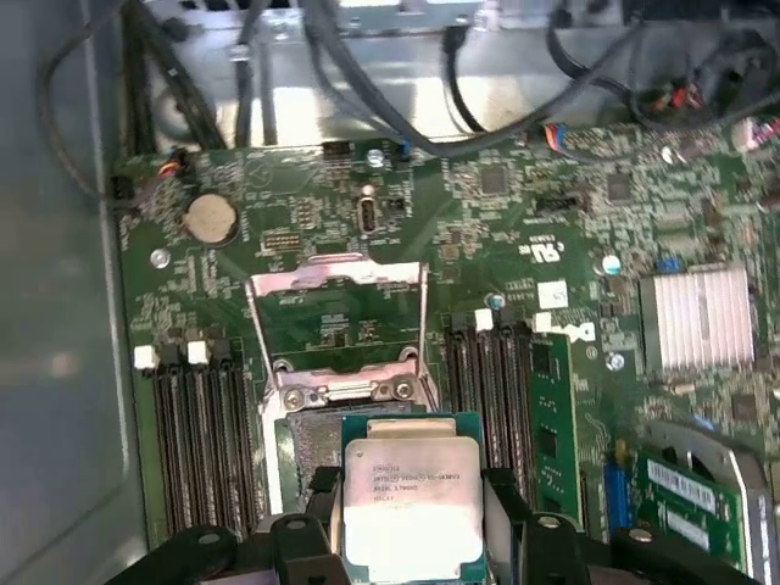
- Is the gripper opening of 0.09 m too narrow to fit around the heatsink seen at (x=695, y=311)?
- no
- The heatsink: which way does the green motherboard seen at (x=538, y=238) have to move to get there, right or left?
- right
